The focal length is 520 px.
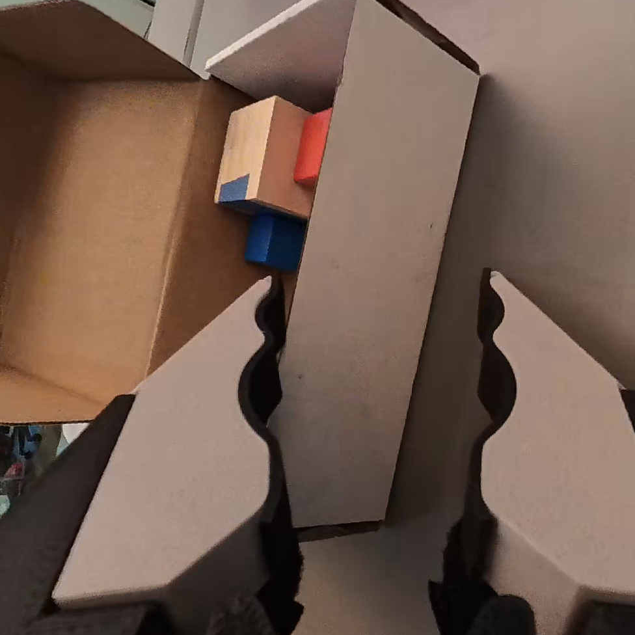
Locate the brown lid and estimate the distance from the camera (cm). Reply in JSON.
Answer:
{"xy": [31, 207], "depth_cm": 28.2}

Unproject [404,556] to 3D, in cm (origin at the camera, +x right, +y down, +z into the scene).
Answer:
(2.8, 7.4, 16.0)

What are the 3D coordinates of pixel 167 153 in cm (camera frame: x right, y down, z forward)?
(-6.1, -6.9, 23.3)

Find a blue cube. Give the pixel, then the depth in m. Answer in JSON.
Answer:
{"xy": [274, 238], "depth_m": 0.223}

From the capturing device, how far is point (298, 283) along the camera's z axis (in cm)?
13.9

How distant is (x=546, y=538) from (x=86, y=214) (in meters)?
0.249

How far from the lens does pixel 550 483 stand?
0.071m

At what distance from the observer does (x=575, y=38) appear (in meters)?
0.139

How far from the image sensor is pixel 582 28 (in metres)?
0.137

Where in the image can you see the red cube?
(313, 146)

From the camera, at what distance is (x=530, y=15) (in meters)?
0.153

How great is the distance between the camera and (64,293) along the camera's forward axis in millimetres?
264

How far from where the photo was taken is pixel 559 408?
8.3 cm

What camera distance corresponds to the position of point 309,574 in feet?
0.652

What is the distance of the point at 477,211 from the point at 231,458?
0.113 metres
